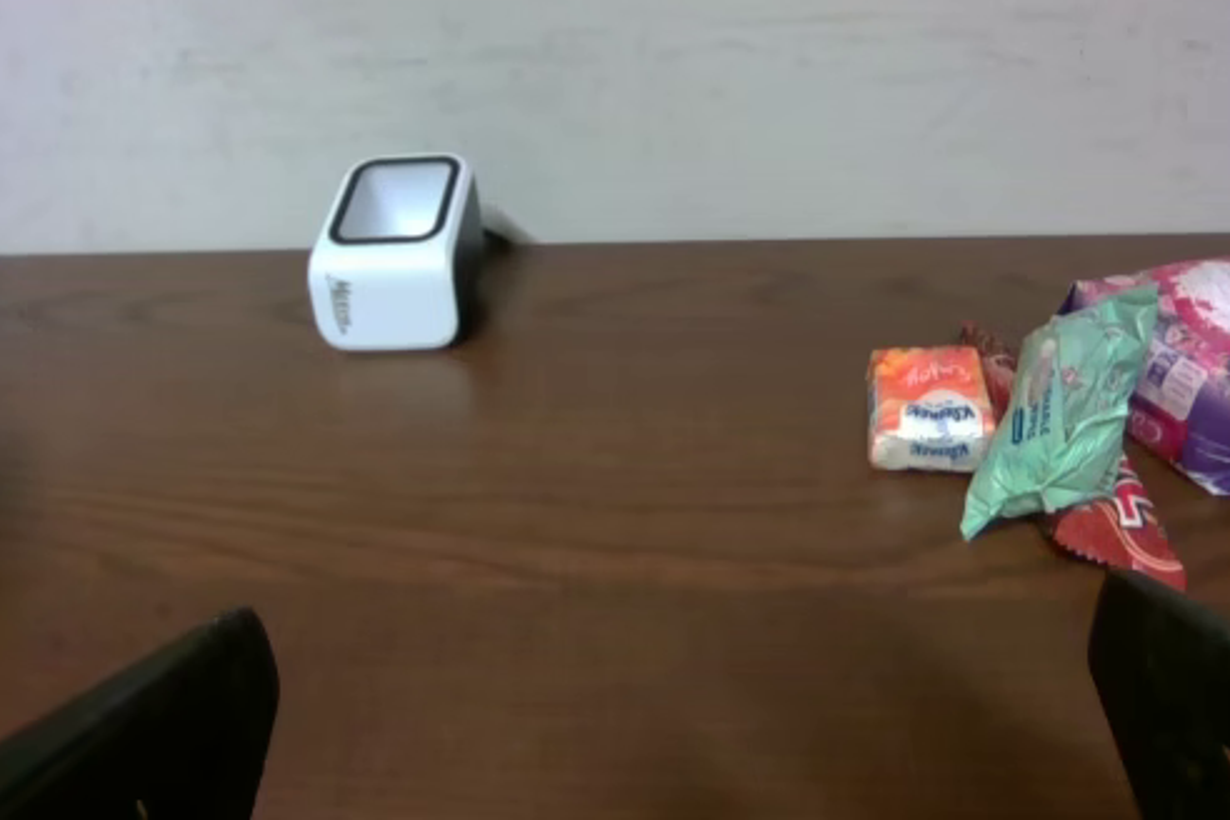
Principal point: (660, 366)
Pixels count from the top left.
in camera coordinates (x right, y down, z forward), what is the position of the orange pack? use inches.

(4.7, 1.1, 14.2)

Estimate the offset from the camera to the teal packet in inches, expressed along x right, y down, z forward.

(5.9, 1.5, 12.3)

